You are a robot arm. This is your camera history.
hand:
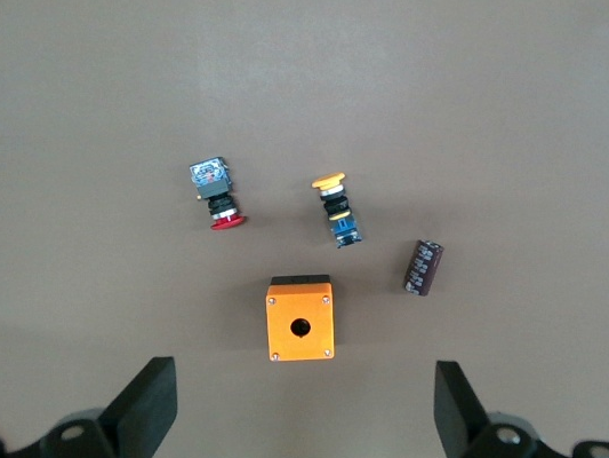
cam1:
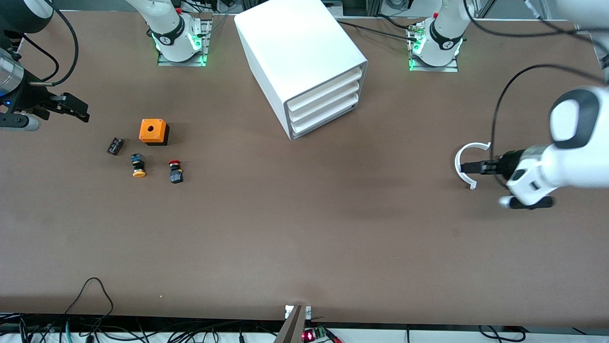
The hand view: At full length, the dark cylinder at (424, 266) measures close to seven centimetres.
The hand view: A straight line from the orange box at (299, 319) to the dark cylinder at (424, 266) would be sixteen centimetres long.
